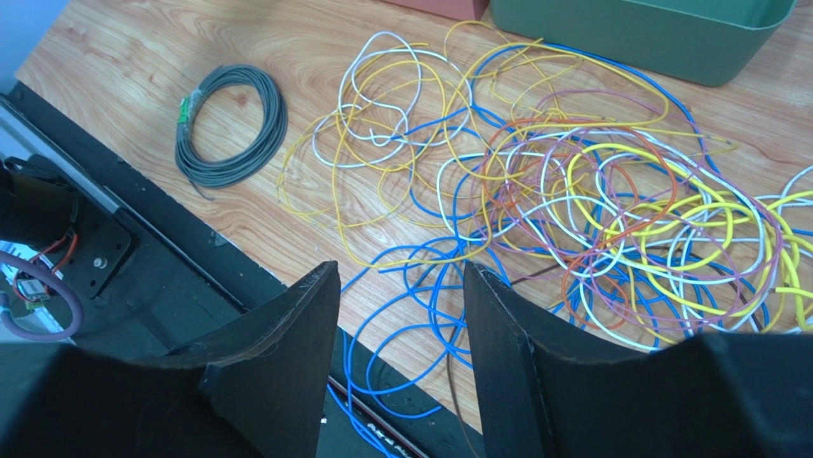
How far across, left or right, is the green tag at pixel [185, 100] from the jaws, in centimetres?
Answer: Left: 21.3 cm.
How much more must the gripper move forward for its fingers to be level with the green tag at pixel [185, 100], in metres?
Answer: 0.269 m.
